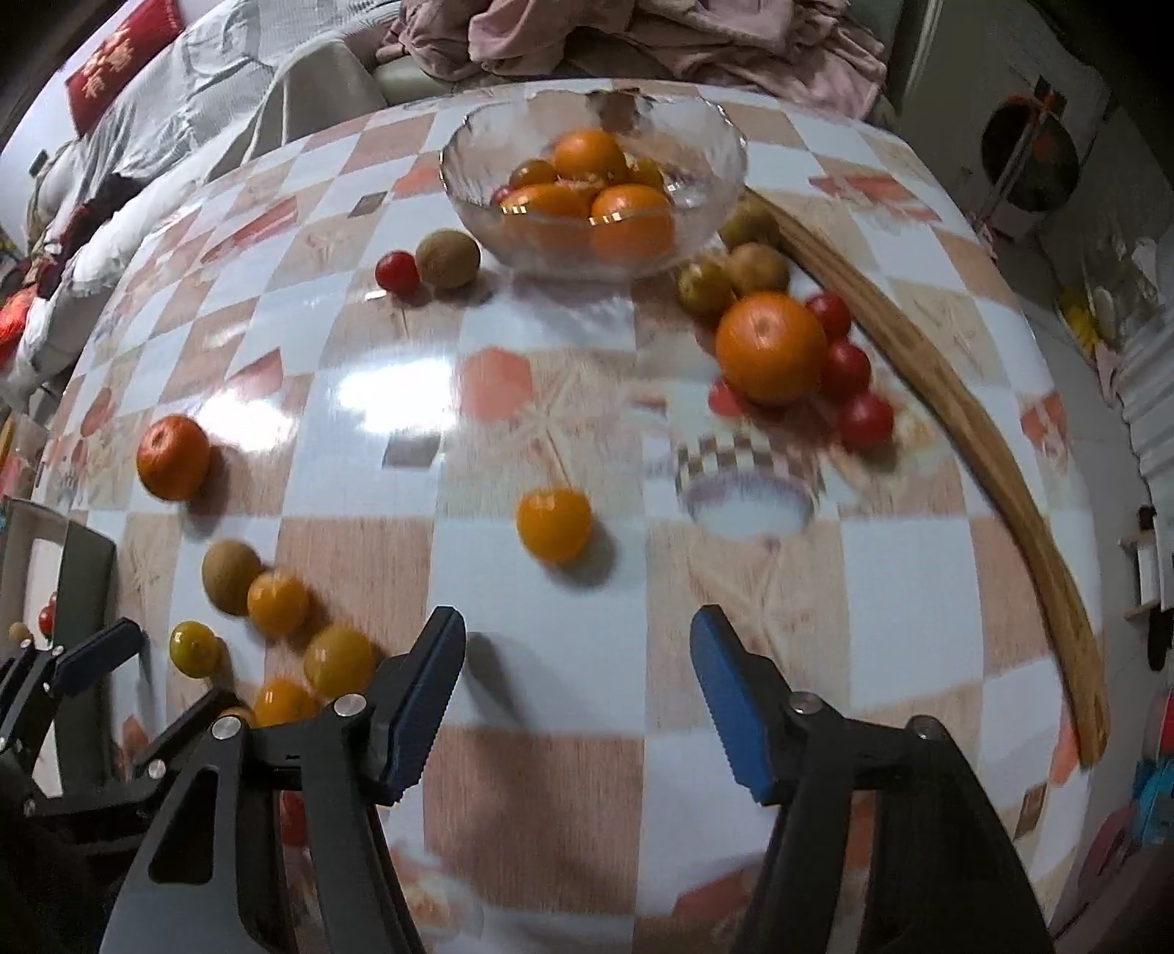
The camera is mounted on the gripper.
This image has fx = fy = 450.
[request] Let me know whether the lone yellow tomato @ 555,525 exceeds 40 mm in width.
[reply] No.
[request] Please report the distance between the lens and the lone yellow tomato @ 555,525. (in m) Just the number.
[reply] 0.118
